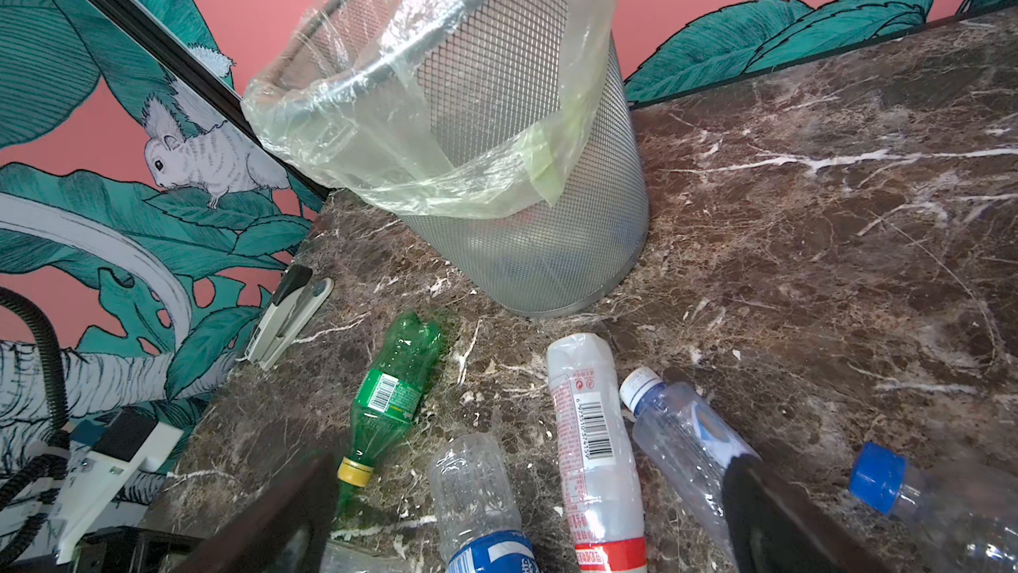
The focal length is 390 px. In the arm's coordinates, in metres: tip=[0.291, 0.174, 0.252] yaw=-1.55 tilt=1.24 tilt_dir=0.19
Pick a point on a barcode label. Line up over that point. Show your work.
Barcode label: pixel (587, 403)
Going straight down, the gripper lands at: (686, 569)
Offset right in the image ≈ -0.036 m
Offset up in the image ≈ 0.088 m
Image right, in the arm's axes = (cos(yaw), sin(yaw)) = (cos(-1.55), sin(-1.55)) = (0.021, -1.000)
Image up, in the arm's axes = (-sin(yaw), cos(yaw)) = (1.000, 0.021)
Move = offset right × image right + offset up × image up = -0.036 × (0.021, -1.000) + 0.088 × (1.000, 0.021) = (0.087, 0.038) m
Target = tip + move = (0.291, 0.174) + (0.087, 0.038) = (0.378, 0.212) m
Distance to move = √(0.087² + 0.038²) = 0.095 m
Lined up before moving (within 0.02 m)? 0.095 ≥ 0.02, so no
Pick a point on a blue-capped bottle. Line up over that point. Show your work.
Blue-capped bottle: pixel (487, 555)
Going straight down, the gripper lands at: (686, 569)
Offset right in the image ≈ -0.116 m
Offset up in the image ≈ 0.008 m
Image right, in the arm's axes = (cos(yaw), sin(yaw)) = (cos(-1.55), sin(-1.55)) = (0.021, -1.000)
Image up, in the arm's axes = (-sin(yaw), cos(yaw)) = (1.000, 0.021)
Move = offset right × image right + offset up × image up = -0.116 × (0.021, -1.000) + 0.008 × (1.000, 0.021) = (0.006, 0.116) m
Target = tip + move = (0.291, 0.174) + (0.006, 0.116) = (0.297, 0.290) m
Distance to move = √(0.006² + 0.116²) = 0.116 m
Lined up before moving (within 0.02 m)? 0.116 ≥ 0.02, so no
